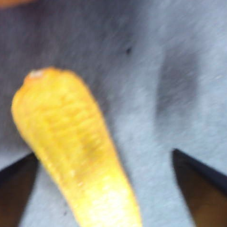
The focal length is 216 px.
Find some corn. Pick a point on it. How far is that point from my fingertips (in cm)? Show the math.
Where the fingertips would meet: pixel (105, 156), depth ≈ 13.3 cm
Corn: pixel (73, 151), depth ≈ 10.9 cm
Ahead = object depth − fingertip depth = 10.9 − 13.3 = -2.4 cm
Right of the fingertips ≈ -1.6 cm
Down from the fingertips ≈ -0.7 cm
Distance = √(ahead² + right² + down²) = √((-2.4)² + (-1.6)² + (-0.7)²) = 3.0 cm
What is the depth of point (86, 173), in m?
0.10
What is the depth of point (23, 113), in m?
0.11
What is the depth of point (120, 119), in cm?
15.9
